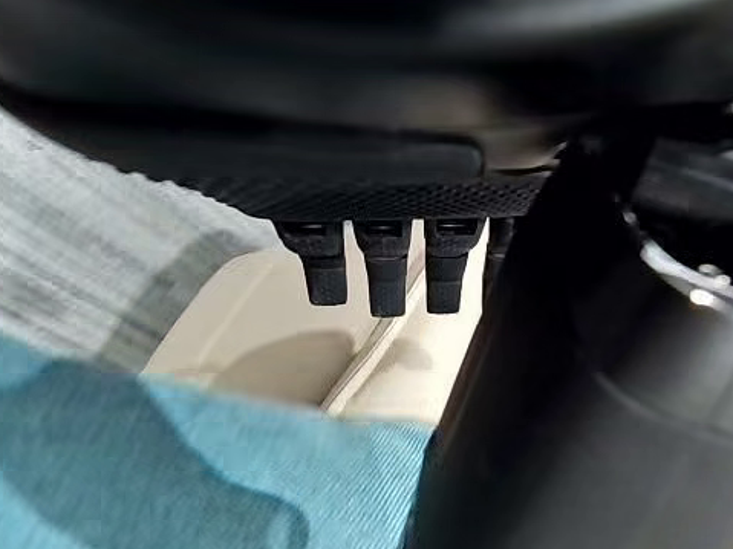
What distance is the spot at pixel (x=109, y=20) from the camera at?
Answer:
approx. 4.9 cm
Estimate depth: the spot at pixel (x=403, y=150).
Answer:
approx. 6.3 cm
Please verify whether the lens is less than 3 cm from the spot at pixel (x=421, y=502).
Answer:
no
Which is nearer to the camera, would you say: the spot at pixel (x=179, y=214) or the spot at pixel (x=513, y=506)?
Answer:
the spot at pixel (x=513, y=506)
